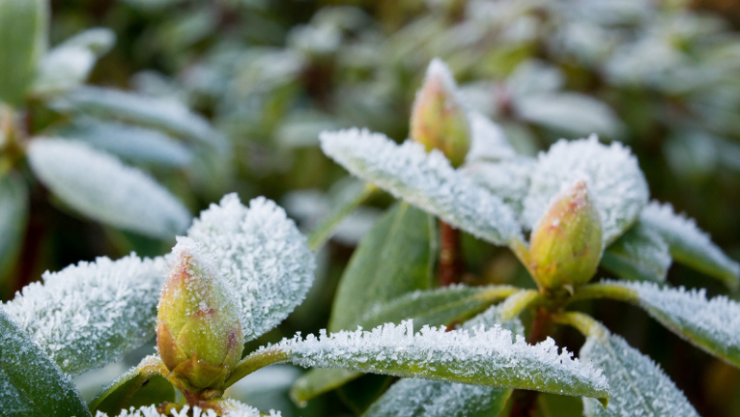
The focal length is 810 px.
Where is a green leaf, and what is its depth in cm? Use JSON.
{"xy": [141, 112], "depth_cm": 29.7}
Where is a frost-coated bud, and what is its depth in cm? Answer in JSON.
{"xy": [197, 320], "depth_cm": 14.2}
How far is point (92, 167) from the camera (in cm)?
26.3
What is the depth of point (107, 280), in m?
0.167
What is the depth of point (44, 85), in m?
0.286
